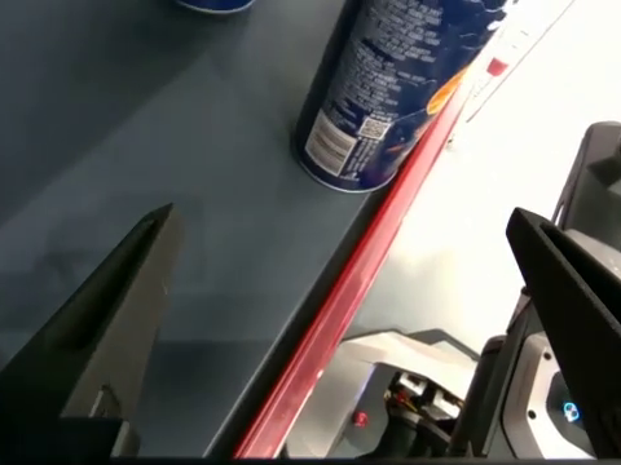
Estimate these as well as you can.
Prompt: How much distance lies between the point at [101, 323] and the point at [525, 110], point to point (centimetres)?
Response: Estimated: 185.5 cm.

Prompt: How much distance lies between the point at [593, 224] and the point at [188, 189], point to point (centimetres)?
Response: Estimated: 43.9 cm.

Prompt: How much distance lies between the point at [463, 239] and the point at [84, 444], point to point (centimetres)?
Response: Estimated: 141.7 cm.

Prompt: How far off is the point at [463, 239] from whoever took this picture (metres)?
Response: I'd estimate 1.372 m.

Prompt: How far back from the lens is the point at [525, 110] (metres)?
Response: Roughly 1.639 m from the viewpoint.

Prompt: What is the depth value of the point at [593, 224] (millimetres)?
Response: Approximately 455 mm.

